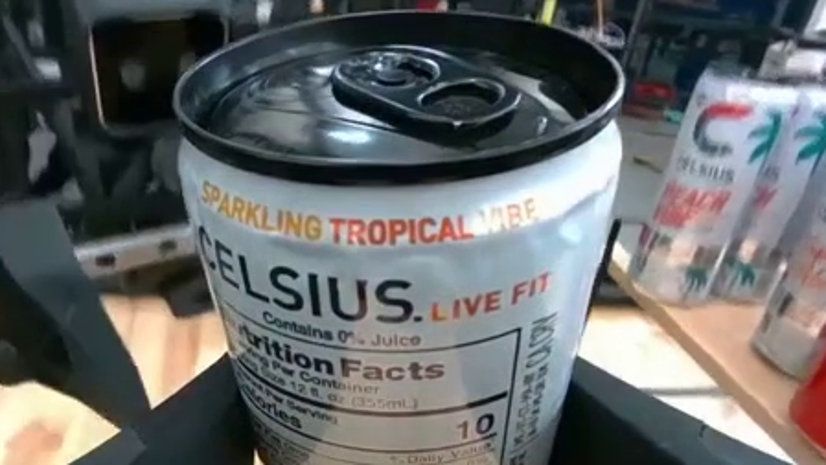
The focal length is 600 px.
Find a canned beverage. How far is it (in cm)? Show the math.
Location: (738, 107)
Opposite edges: (656, 297), (752, 80)
Size in pixels = √((752 − 656)² + (297 − 80)²) = 237 px
Real size ≈ 15.2 cm
Distance = focal length × real size ÷ size in pixels = 600 × 15.2 ÷ 237 = 38.5 cm
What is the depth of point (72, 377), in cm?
16.1
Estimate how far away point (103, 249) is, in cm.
19.4
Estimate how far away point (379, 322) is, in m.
0.066
